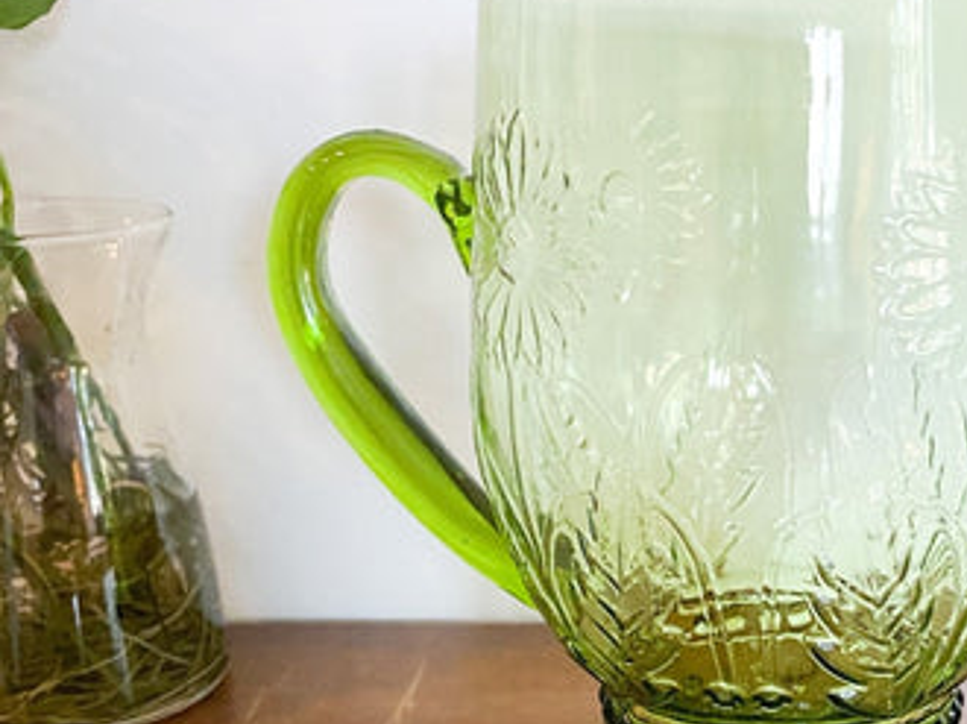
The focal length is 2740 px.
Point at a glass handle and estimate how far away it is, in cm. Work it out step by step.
Position in the image: (347, 353)
Edges: (323, 148), (511, 593)
Apparent size = sqrt((511 - 323)^2 + (593 - 148)^2) = 483 px
Real size: about 11.2 cm
Depth = focal length * real size / apparent size = 2740 * 11.2 / 483 = 63.5 cm
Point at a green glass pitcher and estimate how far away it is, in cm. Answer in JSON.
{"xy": [754, 432], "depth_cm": 56.7}
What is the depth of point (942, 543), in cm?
58.1
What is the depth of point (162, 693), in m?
0.737
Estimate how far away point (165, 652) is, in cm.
73.4
